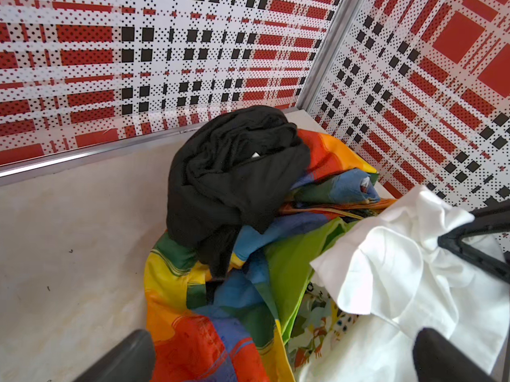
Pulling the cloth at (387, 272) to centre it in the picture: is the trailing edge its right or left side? Right.
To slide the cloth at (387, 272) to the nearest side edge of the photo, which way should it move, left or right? Right.
